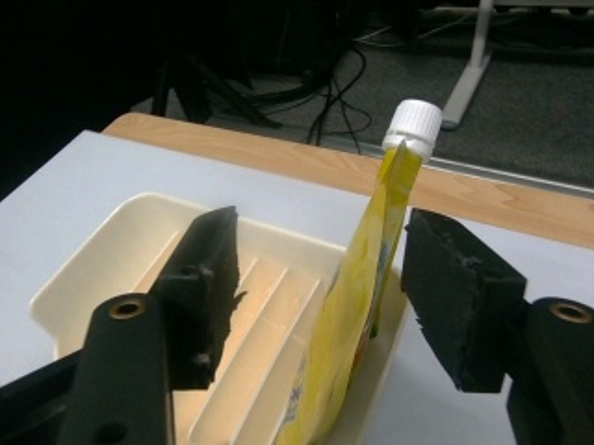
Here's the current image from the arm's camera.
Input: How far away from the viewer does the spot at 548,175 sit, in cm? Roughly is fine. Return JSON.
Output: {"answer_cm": 122}
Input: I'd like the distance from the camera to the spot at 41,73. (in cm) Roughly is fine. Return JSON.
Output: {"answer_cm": 113}
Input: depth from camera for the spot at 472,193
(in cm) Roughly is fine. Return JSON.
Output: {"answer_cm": 42}
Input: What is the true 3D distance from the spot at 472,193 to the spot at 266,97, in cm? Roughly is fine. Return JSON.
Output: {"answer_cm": 137}
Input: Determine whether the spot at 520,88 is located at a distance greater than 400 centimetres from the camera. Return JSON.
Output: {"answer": false}
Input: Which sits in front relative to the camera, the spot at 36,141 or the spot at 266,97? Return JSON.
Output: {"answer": "spot at 36,141"}
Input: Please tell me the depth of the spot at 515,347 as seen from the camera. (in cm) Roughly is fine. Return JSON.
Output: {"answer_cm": 7}
